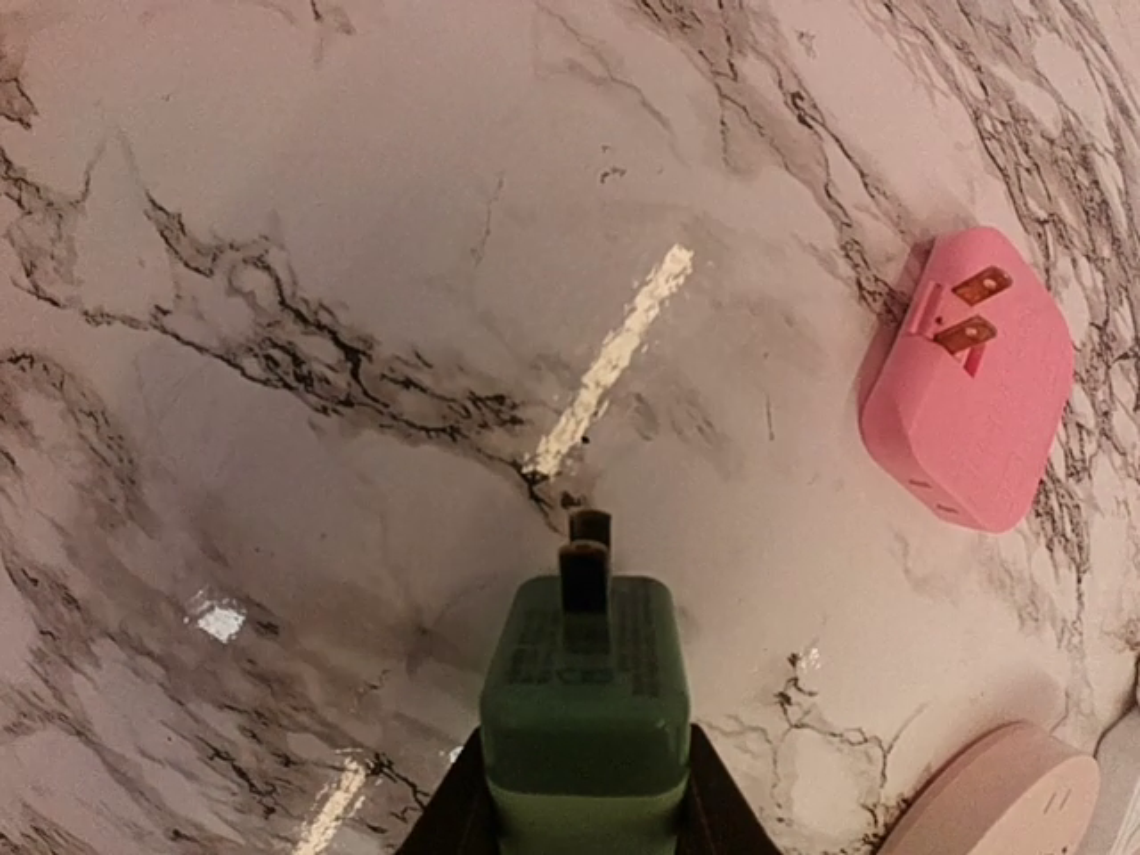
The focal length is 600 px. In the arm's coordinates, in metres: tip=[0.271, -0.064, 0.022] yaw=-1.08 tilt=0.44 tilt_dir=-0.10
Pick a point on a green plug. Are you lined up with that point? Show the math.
Green plug: at (583, 704)
Spot straight below the gripper: (587, 752)
Offset right in the image ≈ -0.007 m
Offset up in the image ≈ 0.024 m
Image right, in the arm's axes = (cos(yaw), sin(yaw)) = (cos(-1.08), sin(-1.08)) = (0.471, -0.882)
Image up, in the arm's axes = (-sin(yaw), cos(yaw)) = (0.882, 0.471)
Move = offset right * image right + offset up * image up = -0.007 * (0.471, -0.882) + 0.024 * (0.882, 0.471) = (0.018, 0.017) m
Target = tip + move = (0.271, -0.064) + (0.018, 0.017) = (0.289, -0.047) m
Length of the move = sqrt(0.018^2 + 0.017^2) = 0.025 m
Lined up (within 0.02 m)? 0.025 >= 0.02, so no
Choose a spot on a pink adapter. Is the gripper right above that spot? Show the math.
Pink adapter: at (964, 408)
Spot straight below the gripper: (587, 752)
Offset right in the image ≈ 0.088 m
Offset up in the image ≈ 0.057 m
Image right, in the arm's axes = (cos(yaw), sin(yaw)) = (cos(-1.08), sin(-1.08)) = (0.471, -0.882)
Image up, in the arm's axes = (-sin(yaw), cos(yaw)) = (0.882, 0.471)
Move = offset right * image right + offset up * image up = 0.088 * (0.471, -0.882) + 0.057 * (0.882, 0.471) = (0.092, -0.051) m
Target = tip + move = (0.271, -0.064) + (0.092, -0.051) = (0.363, -0.115) m
Length of the move = sqrt(0.092^2 + (-0.051)^2) = 0.105 m
Lined up (within 0.02 m)? 0.105 >= 0.02, so no
